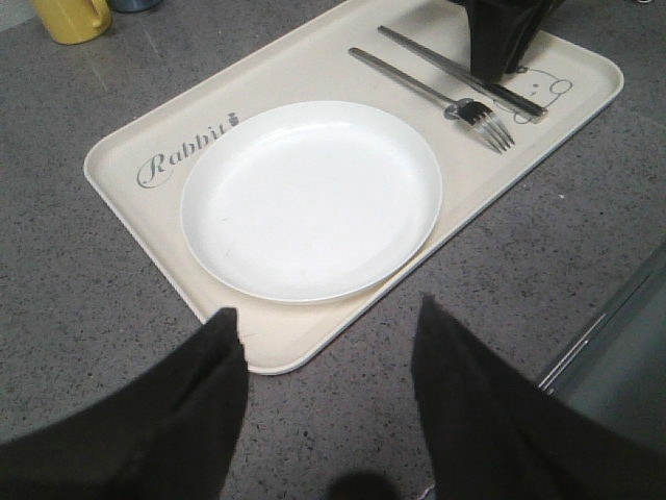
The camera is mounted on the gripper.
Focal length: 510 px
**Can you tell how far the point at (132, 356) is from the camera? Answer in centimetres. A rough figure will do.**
31

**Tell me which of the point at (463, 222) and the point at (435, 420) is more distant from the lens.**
point at (463, 222)

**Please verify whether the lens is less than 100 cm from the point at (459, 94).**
Yep.

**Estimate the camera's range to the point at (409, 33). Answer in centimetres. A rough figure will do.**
49

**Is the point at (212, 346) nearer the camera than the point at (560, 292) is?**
Yep.

